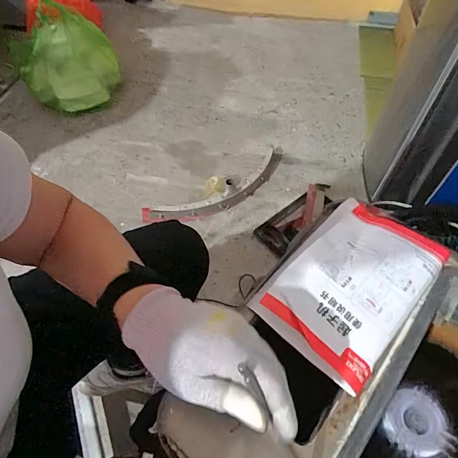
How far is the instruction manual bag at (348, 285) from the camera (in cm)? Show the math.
Edges: (414, 231), (306, 359)
Physical span ≈ 18.7 cm
Apparent span = sqrt((414 - 306)^2 + (359 - 231)^2) = 167 px
Focal length ≈ 350 px
Distance from the camera = focal length * physical span / apparent span = 350 * 18.7 / 167 = 39.2 cm
